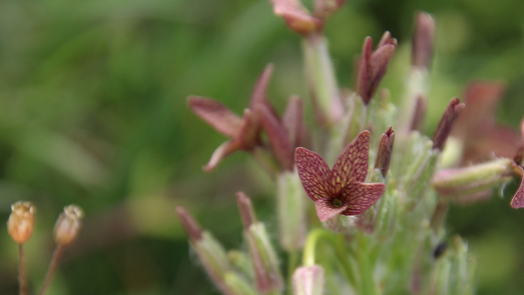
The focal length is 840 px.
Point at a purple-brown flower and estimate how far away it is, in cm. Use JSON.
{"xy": [232, 121], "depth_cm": 14.3}
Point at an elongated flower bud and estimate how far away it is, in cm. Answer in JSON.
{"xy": [260, 248], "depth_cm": 13.8}
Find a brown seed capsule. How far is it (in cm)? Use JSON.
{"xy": [21, 221], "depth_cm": 13.2}
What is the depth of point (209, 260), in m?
0.143
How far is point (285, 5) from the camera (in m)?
0.142
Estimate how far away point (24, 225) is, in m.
0.132
